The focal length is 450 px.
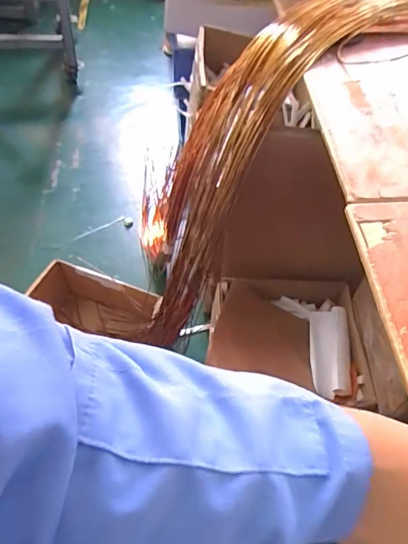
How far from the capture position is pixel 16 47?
1978 millimetres

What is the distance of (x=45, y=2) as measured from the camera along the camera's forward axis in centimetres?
219.7

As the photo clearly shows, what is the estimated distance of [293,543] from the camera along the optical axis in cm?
18.7

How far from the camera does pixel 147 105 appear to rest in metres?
1.887

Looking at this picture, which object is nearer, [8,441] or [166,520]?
[8,441]

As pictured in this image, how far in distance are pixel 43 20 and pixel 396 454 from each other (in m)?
2.689

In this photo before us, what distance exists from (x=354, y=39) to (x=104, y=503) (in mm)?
896

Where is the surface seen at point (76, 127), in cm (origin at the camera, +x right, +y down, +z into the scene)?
(-50.2, -58.5, 191.3)

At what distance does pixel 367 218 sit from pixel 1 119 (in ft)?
6.080

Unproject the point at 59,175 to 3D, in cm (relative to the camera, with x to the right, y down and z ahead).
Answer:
(-52.4, -35.6, 175.0)

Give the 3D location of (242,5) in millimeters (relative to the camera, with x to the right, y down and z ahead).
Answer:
(138, -907, 1545)

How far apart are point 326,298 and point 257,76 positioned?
52.9 cm

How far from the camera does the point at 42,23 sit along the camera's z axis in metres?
2.395

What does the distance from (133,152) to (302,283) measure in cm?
96.4

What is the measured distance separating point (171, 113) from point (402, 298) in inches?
60.07

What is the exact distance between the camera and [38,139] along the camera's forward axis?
1.971 m

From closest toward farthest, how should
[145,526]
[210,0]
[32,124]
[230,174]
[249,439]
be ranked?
[145,526]
[249,439]
[230,174]
[210,0]
[32,124]

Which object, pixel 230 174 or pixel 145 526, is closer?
pixel 145 526

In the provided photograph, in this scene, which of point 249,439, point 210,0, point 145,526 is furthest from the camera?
point 210,0

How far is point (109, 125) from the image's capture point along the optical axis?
1.899 metres

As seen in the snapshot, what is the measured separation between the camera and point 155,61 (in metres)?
2.185

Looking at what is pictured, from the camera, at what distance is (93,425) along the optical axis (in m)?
0.162

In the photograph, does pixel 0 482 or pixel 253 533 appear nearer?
pixel 0 482
